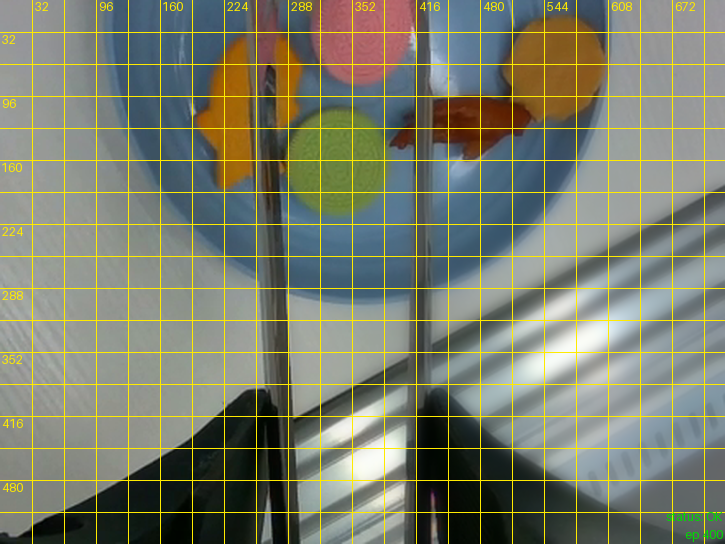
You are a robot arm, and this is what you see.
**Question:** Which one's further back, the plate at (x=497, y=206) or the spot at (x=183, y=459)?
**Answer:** The plate at (x=497, y=206)

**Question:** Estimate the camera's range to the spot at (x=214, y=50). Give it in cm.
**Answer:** Around 25.9 cm

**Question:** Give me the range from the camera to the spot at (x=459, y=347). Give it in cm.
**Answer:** Around 32.0 cm

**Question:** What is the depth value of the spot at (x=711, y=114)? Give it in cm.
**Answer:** Around 32.2 cm

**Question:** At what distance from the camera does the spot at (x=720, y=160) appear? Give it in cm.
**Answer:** Around 32.9 cm

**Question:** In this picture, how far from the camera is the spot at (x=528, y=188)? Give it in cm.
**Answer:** Around 29.0 cm

